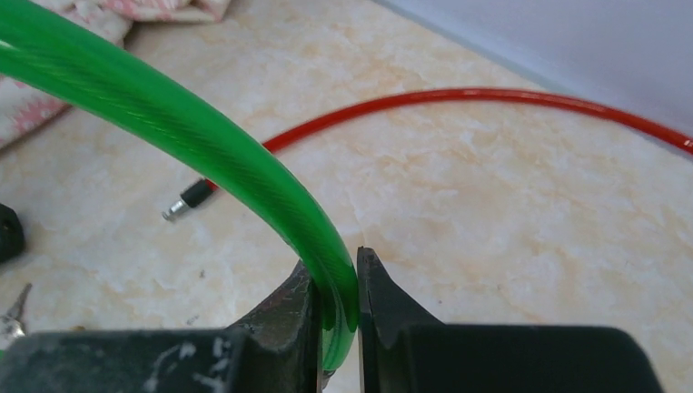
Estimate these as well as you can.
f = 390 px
<question>Find the distance between the spot at pixel x=571, y=147 and the camera.</question>
<answer>about 35.4cm</answer>
<question>Find the distance between the spot at pixel x=689, y=215 and the camera.</question>
<answer>about 30.5cm</answer>
<question>Find the distance between the spot at pixel x=126, y=6 and the camera.</question>
<answer>about 49.3cm</answer>
